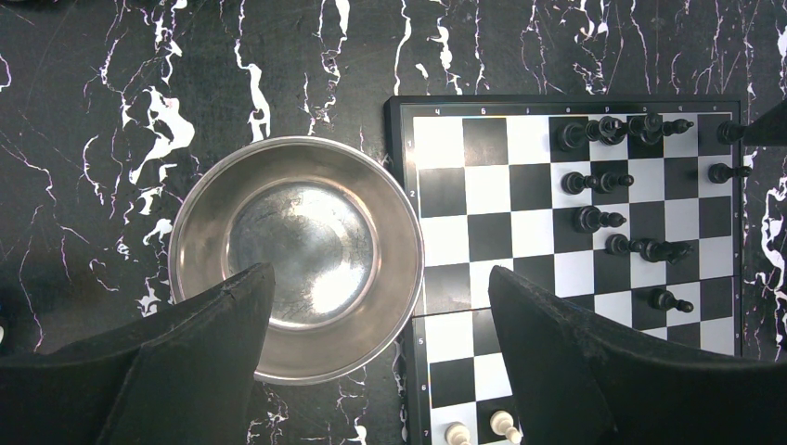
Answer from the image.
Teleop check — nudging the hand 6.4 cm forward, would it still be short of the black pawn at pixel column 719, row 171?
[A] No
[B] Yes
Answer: B
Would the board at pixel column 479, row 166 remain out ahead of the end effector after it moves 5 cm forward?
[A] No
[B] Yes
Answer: B
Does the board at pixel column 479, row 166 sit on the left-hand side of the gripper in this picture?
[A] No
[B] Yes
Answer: A
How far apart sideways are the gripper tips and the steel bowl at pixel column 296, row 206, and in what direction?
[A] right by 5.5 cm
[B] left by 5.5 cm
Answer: B
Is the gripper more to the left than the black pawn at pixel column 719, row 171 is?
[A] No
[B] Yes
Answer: B
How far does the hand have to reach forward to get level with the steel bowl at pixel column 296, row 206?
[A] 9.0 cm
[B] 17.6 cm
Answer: A
